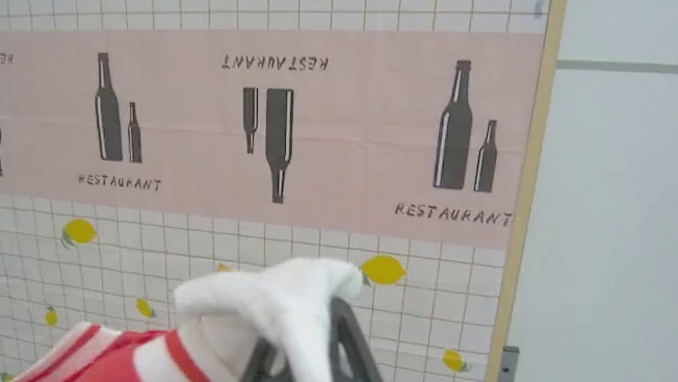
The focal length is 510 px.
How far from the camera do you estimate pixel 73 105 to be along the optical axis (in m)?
0.90

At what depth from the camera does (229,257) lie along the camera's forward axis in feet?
2.91

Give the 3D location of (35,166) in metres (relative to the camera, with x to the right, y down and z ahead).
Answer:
(-0.577, -0.050, 0.943)

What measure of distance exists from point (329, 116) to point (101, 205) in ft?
1.52

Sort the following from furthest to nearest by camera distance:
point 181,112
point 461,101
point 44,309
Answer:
point 44,309, point 181,112, point 461,101

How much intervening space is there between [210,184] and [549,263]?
619 millimetres

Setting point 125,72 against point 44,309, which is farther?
point 44,309

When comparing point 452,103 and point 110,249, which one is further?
point 110,249

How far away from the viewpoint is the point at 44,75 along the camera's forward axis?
0.91 metres

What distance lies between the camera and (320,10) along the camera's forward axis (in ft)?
2.60

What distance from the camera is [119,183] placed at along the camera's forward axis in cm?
91.2

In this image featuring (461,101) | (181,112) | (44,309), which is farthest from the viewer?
(44,309)

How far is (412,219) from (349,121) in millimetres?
179

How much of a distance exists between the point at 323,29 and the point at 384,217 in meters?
0.29

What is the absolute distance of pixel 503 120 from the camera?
30.14 inches

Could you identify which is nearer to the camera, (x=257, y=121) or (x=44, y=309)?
(x=257, y=121)

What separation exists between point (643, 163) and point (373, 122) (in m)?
0.46

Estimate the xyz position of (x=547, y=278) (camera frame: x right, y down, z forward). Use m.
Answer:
(0.377, 0.160, 0.954)

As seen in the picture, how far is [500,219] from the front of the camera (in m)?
0.79

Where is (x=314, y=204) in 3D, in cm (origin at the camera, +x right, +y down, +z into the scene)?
(-4.0, 2.3, 84.3)

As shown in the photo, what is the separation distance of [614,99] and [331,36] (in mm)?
471

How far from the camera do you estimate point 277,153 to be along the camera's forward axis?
2.762 feet

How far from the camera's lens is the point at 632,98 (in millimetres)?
885
